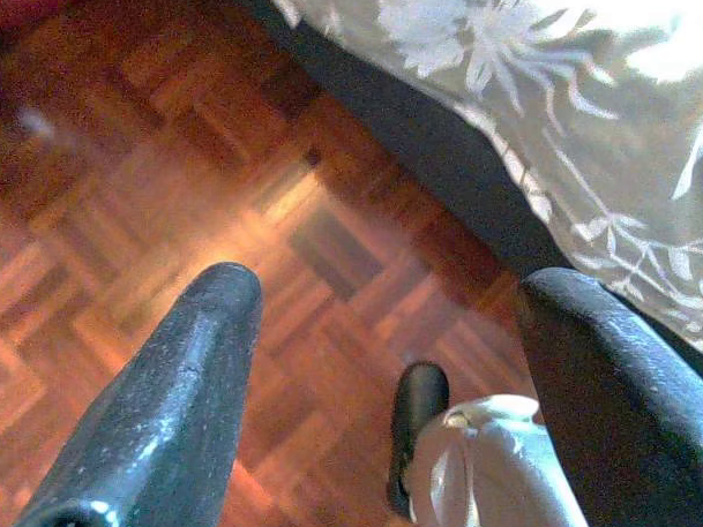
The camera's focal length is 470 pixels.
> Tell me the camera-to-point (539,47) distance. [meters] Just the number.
0.297
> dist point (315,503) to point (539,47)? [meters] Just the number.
0.592
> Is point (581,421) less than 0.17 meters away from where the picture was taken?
yes
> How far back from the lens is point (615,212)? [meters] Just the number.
0.334
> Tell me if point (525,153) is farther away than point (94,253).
no
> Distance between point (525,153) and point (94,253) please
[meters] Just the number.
0.592
